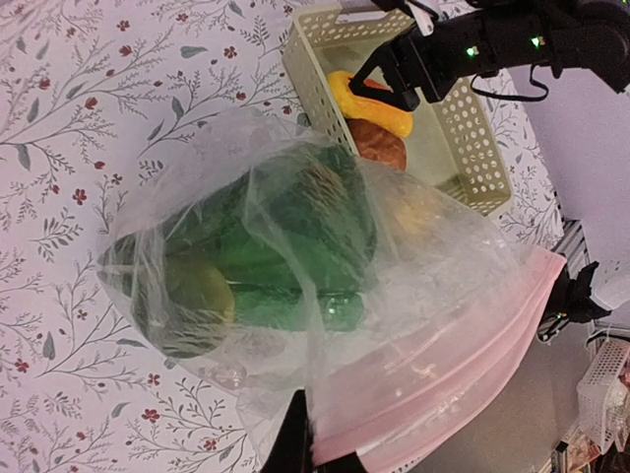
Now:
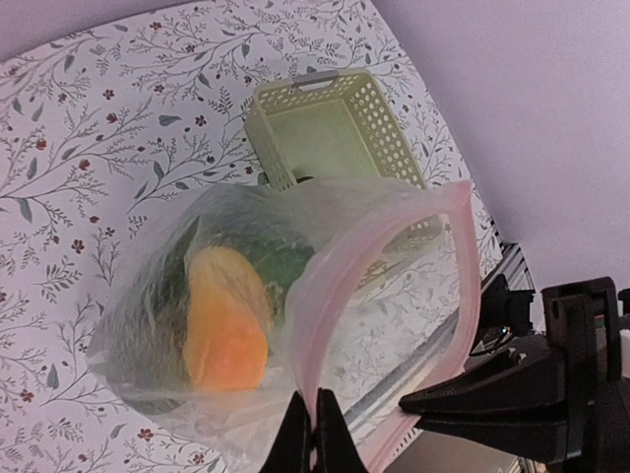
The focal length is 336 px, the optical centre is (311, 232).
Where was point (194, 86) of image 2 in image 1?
[224, 14]
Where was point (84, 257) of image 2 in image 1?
[86, 209]
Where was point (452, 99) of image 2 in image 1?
hidden
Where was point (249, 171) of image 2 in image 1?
[287, 111]
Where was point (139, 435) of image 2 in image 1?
[143, 415]
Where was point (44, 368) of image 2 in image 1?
[40, 335]
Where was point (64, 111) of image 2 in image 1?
[72, 46]
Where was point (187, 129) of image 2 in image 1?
[214, 61]
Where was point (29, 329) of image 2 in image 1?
[23, 292]
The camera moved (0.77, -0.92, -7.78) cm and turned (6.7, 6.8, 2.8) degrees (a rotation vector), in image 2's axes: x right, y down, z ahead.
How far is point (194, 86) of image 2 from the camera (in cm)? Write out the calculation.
In image 1: (224, 14)
Lens distortion: too large to triangulate
Depth ≈ 44.0 cm
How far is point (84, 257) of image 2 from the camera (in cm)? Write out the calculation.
In image 1: (86, 209)
Lens distortion: too large to triangulate
Depth ≈ 34.3 cm
